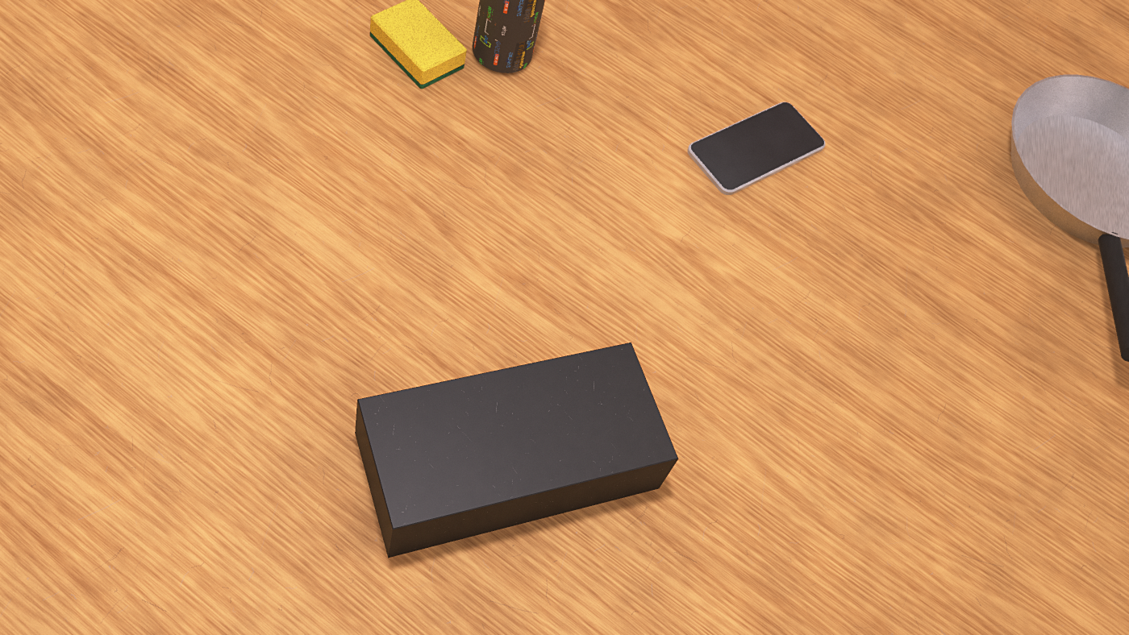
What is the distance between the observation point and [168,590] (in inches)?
34.34

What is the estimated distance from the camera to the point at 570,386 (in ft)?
3.138

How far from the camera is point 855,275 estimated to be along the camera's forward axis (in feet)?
3.813

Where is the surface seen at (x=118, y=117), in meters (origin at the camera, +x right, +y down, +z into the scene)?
(-0.432, -0.194, 1.094)

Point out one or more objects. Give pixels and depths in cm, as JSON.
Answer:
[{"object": "phone", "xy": [756, 147], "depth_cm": 121.9}]

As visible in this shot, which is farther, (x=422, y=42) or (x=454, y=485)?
(x=422, y=42)

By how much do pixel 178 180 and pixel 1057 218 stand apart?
0.922m

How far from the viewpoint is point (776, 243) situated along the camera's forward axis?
1.165 m

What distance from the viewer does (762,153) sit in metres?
1.216

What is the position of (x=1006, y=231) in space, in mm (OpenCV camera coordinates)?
(483, -94, 1234)

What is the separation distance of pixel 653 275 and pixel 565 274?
8.9 centimetres

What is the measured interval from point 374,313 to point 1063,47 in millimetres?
949

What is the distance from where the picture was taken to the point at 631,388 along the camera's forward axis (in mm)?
966

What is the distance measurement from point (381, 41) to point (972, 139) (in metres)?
0.678

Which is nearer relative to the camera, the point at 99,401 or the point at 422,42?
the point at 99,401

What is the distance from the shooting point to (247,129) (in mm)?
1115

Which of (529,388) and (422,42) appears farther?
(422,42)

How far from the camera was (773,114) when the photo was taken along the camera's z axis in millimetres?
1250
